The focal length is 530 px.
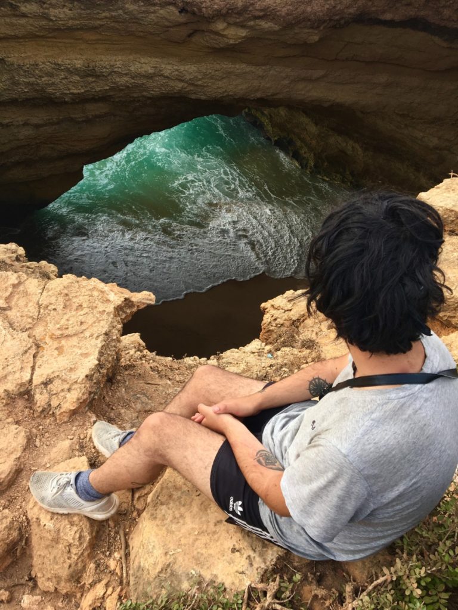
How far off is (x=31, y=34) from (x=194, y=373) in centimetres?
419

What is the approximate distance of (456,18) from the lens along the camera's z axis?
534 centimetres

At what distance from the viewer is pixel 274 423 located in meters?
1.89

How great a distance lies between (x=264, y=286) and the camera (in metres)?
6.55

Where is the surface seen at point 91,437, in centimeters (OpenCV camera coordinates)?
(-64, 62, 247)

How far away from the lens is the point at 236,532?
192cm

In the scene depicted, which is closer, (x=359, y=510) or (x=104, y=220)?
(x=359, y=510)

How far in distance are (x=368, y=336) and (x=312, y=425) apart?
38cm

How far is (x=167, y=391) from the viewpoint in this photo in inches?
119

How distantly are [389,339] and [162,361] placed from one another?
7.41 feet

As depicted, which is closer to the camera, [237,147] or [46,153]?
[46,153]

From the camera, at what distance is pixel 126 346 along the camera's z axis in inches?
137

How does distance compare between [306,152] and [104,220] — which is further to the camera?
[306,152]

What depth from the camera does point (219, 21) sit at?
4957 millimetres

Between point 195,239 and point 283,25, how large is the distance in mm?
2980

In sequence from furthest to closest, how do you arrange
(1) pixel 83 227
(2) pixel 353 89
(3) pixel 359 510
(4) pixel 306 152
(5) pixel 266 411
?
(4) pixel 306 152 > (1) pixel 83 227 > (2) pixel 353 89 > (5) pixel 266 411 > (3) pixel 359 510

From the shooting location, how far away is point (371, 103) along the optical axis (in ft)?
21.5

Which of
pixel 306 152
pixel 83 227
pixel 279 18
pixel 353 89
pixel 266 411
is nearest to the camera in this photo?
pixel 266 411

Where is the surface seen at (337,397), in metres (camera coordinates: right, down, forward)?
(0.30, 0.26, 1.45)

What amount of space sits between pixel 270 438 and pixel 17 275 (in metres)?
2.01

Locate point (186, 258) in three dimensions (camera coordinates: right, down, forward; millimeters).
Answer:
(-555, -610, 6945)

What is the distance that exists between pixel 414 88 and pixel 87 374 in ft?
18.7

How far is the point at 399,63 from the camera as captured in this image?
20.1 feet
